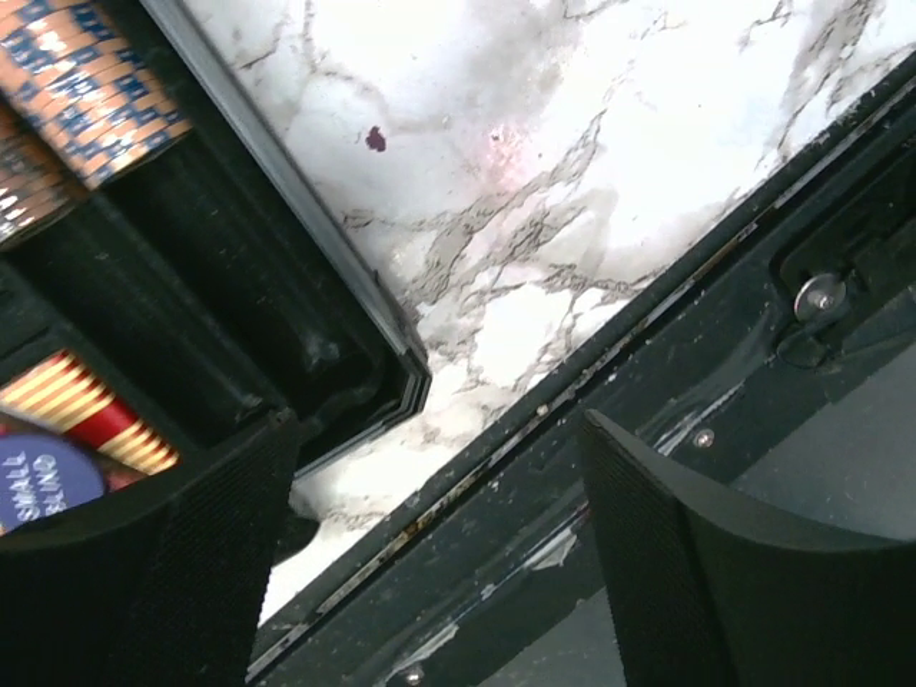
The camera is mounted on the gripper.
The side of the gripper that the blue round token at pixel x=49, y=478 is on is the left.
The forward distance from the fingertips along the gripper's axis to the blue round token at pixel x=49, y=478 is 1.9 centimeters.
